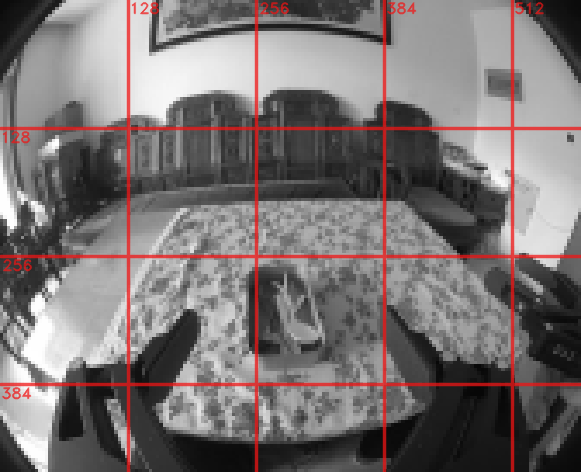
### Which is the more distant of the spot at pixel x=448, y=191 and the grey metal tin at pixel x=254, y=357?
the spot at pixel x=448, y=191

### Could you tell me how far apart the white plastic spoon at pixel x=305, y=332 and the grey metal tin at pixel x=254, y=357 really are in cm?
about 10.1 centimetres

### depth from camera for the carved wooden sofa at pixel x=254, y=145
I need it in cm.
about 138.3 centimetres

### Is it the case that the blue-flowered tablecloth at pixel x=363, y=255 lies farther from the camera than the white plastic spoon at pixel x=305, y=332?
yes

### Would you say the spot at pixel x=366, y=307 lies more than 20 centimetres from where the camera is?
yes

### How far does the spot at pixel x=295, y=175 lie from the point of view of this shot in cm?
about 146.9 centimetres

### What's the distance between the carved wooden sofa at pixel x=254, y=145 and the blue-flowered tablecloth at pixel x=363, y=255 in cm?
about 114.4 centimetres

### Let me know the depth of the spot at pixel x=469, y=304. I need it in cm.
about 41.8 centimetres

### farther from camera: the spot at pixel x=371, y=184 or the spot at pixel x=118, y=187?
the spot at pixel x=118, y=187

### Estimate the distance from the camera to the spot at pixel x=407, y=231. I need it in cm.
about 70.8 centimetres

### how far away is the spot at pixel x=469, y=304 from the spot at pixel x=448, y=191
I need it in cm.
about 136.5 centimetres

